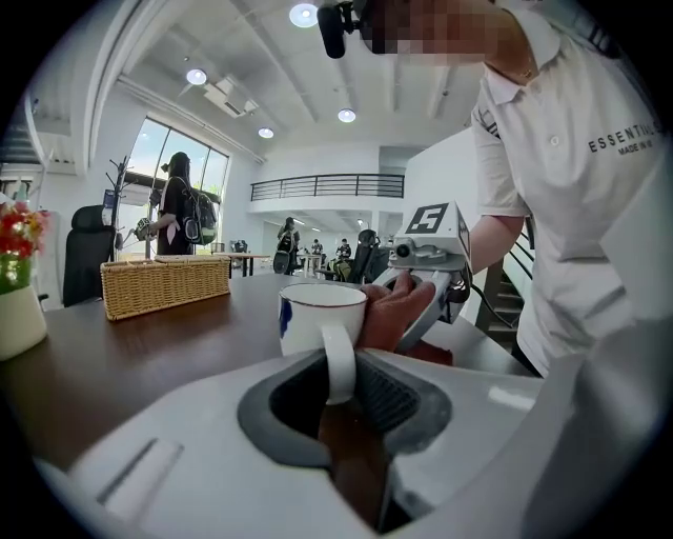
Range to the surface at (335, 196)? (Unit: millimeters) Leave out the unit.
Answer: 4975
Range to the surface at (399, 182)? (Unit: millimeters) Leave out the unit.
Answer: 4479
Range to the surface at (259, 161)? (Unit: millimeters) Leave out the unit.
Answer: 5285
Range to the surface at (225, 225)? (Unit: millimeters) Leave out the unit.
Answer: 4823
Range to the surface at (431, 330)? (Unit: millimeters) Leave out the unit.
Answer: 267
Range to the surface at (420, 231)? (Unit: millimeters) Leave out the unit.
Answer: 190
